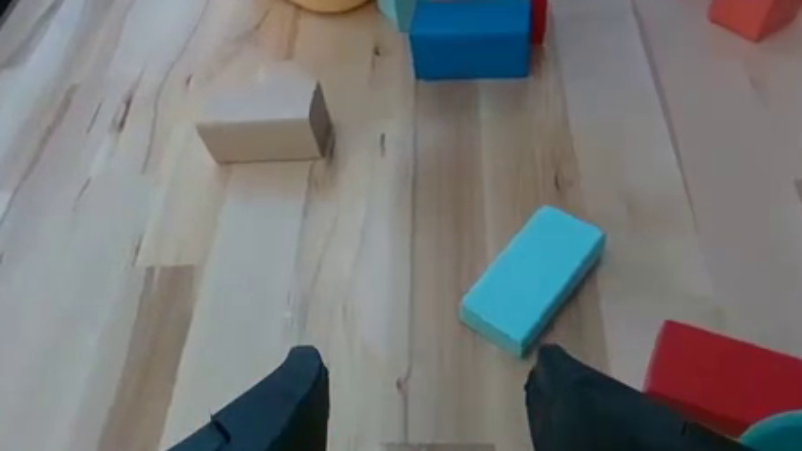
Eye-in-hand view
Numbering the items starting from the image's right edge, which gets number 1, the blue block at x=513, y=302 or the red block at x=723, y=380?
the red block
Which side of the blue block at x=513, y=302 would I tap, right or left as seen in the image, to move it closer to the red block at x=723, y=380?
left
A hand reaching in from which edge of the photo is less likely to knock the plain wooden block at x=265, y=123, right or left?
right
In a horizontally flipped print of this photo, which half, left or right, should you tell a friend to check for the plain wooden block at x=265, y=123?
right
